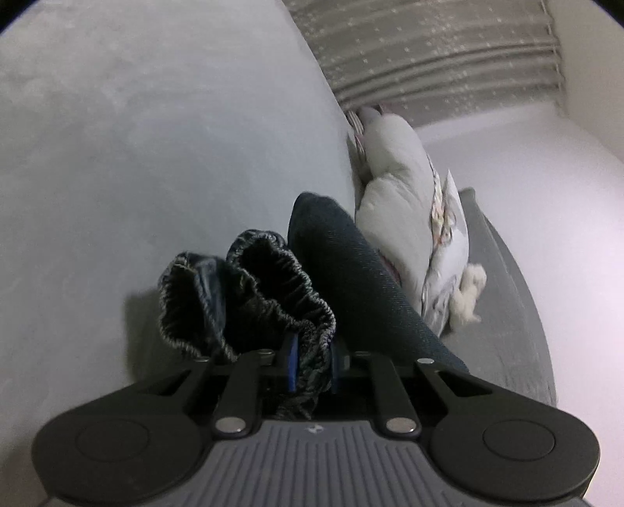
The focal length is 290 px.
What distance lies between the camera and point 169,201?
8.61 inches

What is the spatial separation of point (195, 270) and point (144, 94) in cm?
20.2

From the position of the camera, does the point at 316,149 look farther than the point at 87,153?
Yes

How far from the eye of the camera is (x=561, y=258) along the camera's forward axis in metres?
1.201

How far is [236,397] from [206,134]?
0.992 ft

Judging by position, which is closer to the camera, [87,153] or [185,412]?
[185,412]

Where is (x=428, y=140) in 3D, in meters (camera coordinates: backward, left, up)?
(-2.387, -1.070, 1.238)

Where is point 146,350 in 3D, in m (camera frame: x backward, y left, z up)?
(-0.168, 0.113, -0.053)

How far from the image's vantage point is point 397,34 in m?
1.619

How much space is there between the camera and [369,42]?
1.705 meters

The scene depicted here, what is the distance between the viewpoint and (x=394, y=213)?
0.852 m

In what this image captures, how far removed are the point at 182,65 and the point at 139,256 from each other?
24.7cm

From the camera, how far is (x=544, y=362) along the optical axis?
0.918 meters

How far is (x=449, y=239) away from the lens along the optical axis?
3.093 ft

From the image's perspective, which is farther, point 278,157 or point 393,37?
point 393,37

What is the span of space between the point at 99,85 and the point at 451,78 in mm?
2605

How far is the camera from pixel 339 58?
1.843 m
